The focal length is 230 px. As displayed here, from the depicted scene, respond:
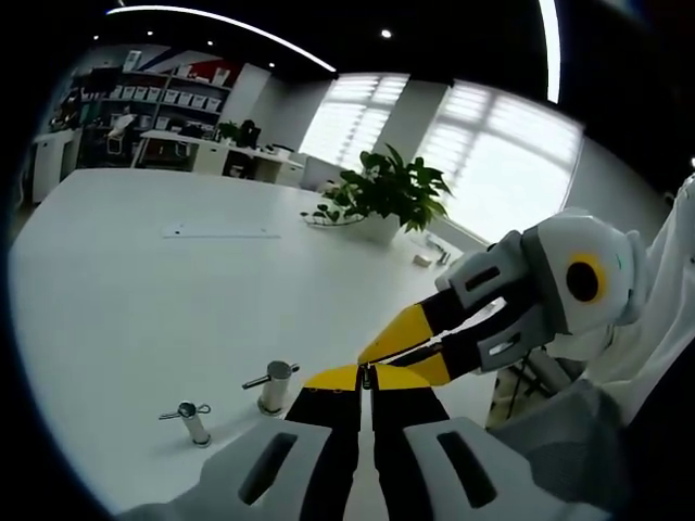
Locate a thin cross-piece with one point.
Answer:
[255, 381]

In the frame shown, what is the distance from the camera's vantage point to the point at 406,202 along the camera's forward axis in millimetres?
771

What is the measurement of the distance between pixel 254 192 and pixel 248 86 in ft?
16.129

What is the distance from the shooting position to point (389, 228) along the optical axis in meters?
0.826

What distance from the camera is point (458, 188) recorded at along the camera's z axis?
222.2 centimetres

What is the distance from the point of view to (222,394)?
0.532 feet

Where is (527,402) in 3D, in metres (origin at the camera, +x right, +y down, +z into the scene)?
(1.387, 1.155, 1.297)

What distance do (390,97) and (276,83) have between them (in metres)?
3.191

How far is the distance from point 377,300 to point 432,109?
9.239 ft

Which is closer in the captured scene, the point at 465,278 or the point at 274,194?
the point at 465,278

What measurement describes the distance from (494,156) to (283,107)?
4.620 m

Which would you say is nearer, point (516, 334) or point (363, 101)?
point (516, 334)

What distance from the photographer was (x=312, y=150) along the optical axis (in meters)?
3.677

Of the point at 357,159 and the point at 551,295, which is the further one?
the point at 357,159

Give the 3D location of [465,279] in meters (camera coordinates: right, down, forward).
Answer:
(0.061, 0.009, 0.127)

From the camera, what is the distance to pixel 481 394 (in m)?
0.307

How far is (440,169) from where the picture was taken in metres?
2.325

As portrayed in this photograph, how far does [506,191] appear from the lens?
6.309 feet
